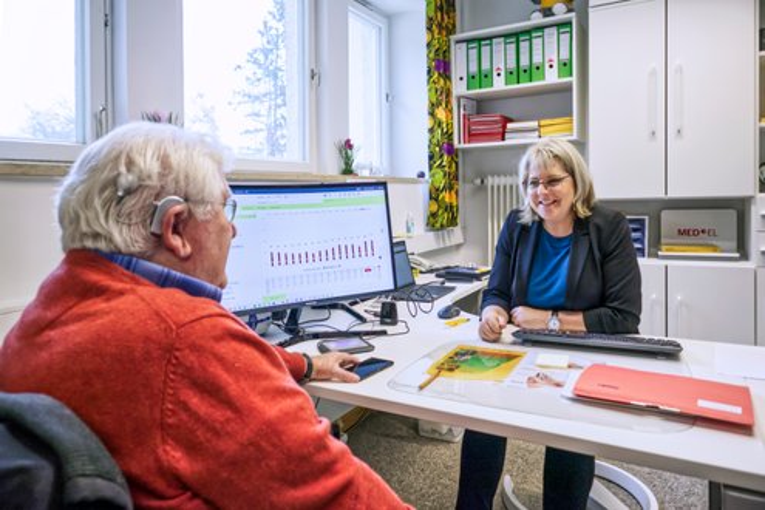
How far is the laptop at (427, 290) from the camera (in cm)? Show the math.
Endpoints: (392, 244), (447, 294)
Actual span ≈ 32.4 cm
Span in pixels = √((447 − 392)² + (294 − 244)²) = 74 px
Focal length ≈ 540 px
Depth = focal length × actual span / span in pixels = 540 × 32.4 / 74 = 236.4 cm
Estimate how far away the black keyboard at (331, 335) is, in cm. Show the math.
Endpoints: (276, 343), (385, 330)
Actual span ≈ 31.9 cm
Span in pixels = √((385 − 276)² + (343 − 330)²) = 110 px
Depth = focal length × actual span / span in pixels = 540 × 31.9 / 110 = 156.6 cm
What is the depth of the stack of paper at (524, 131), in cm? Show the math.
Endpoints: (505, 132), (539, 130)
Actual span ≈ 21.7 cm
Span in pixels = √((539 − 505)² + (132 − 130)²) = 34 px
Depth = focal length × actual span / span in pixels = 540 × 21.7 / 34 = 344.6 cm
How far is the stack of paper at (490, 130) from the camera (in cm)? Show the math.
Endpoints: (465, 121), (511, 120)
Actual span ≈ 29.9 cm
Span in pixels = √((511 − 465)² + (121 − 120)²) = 46 px
Depth = focal length × actual span / span in pixels = 540 × 29.9 / 46 = 351.0 cm
